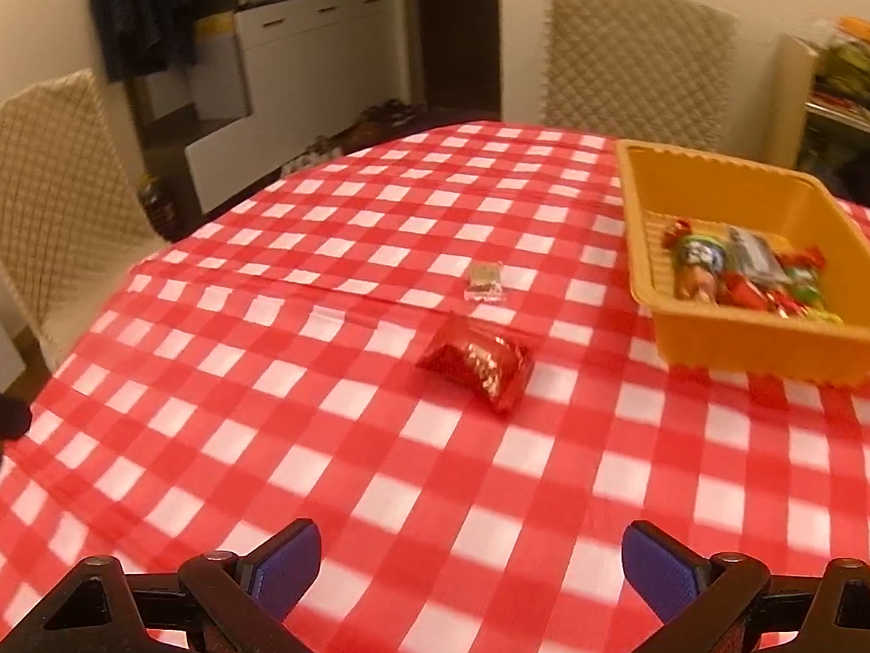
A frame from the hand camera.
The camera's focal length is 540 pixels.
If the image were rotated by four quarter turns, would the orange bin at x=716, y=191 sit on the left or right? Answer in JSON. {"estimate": "right"}
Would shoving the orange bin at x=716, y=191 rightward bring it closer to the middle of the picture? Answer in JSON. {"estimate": "no"}
